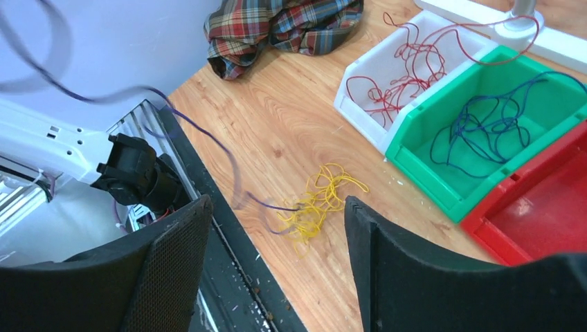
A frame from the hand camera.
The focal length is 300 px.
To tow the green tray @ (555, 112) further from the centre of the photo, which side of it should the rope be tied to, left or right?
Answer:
right
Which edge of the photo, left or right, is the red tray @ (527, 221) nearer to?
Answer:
right
